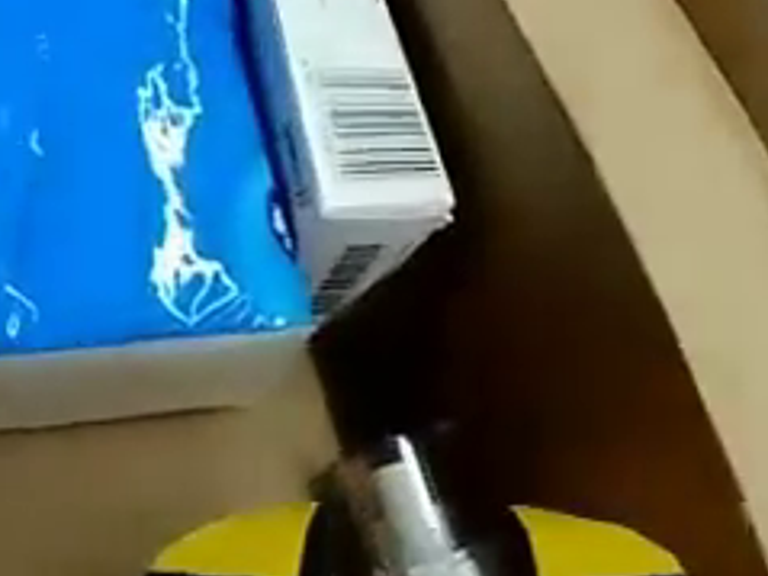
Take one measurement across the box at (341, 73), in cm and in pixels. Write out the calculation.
Real size ≈ 3.2 cm
Endpoints: (260, 93), (407, 58)
Apparent size = √((407 − 260)² + (93 − 58)²) = 151 px
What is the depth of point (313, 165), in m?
0.124
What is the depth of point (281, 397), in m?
0.163
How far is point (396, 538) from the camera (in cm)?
13.2
